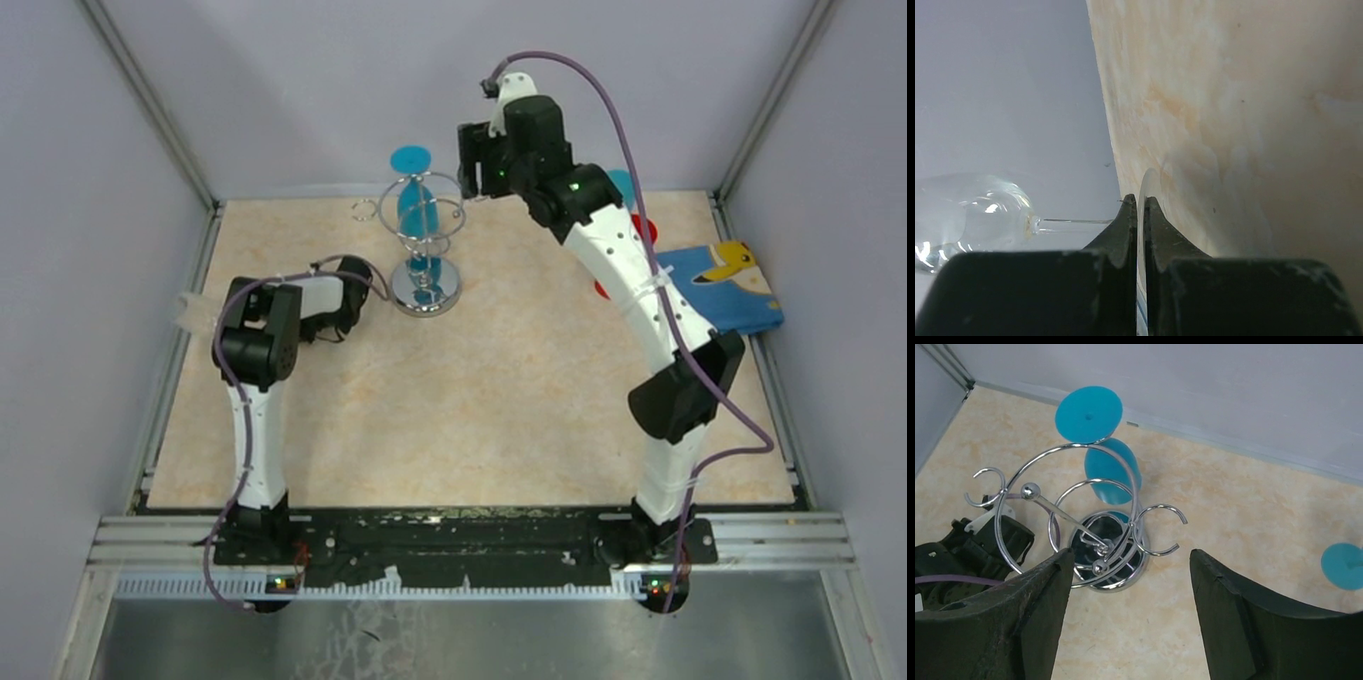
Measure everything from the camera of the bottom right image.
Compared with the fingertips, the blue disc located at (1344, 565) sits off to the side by 33.2 cm right.
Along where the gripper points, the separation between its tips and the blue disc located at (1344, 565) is 13.6 cm.
